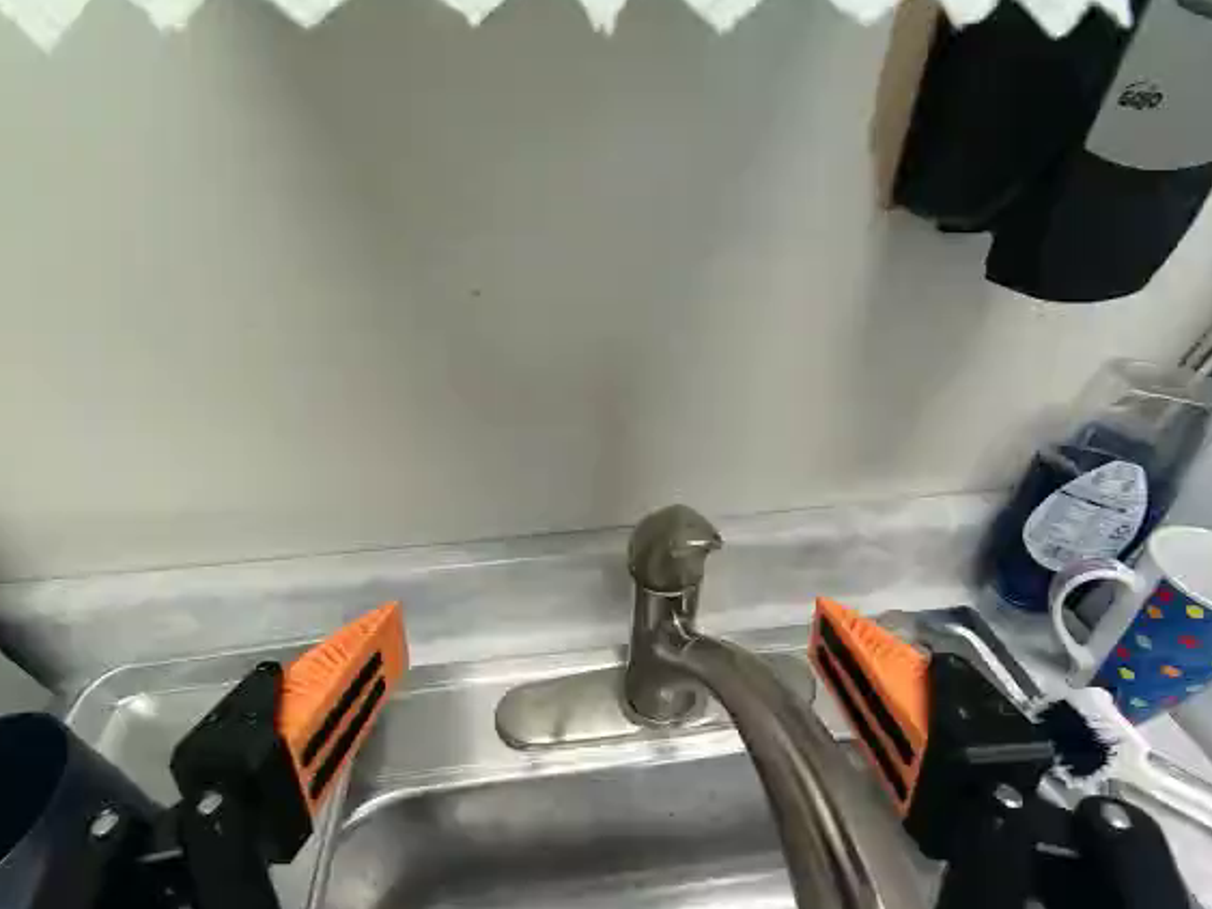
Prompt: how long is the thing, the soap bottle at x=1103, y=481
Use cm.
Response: It's about 21.2cm long.

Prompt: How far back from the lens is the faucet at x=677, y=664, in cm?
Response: The depth is 29.8cm.

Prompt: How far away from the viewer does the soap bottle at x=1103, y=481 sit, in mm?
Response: About 360mm.

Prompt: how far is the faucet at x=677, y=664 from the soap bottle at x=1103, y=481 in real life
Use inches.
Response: It's about 13.3in.

